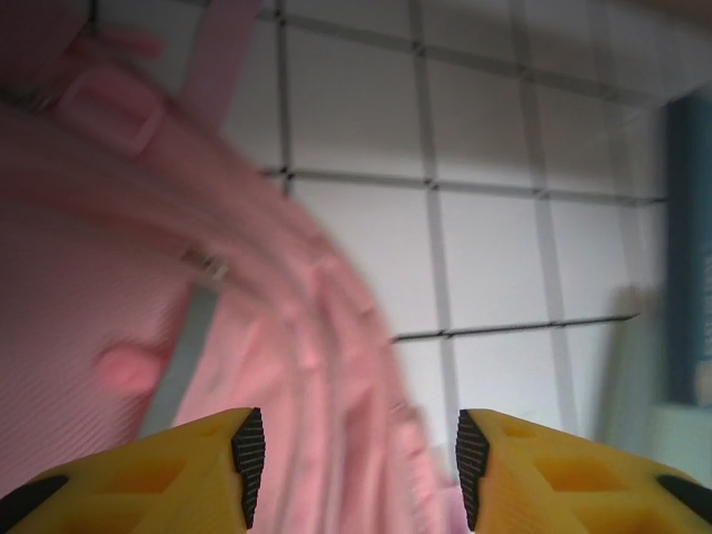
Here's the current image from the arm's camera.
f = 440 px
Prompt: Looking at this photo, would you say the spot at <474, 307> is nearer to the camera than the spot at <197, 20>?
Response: no

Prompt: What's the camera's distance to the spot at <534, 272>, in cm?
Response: 32.4 centimeters

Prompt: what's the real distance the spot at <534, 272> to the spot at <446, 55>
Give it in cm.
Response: 17.1 centimeters

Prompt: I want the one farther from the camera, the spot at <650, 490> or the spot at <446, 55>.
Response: the spot at <446, 55>

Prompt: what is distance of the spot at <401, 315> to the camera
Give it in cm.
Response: 27.3 centimeters

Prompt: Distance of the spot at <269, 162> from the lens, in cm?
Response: 25.3 centimeters

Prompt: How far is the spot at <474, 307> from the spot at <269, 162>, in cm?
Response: 16.2 centimeters

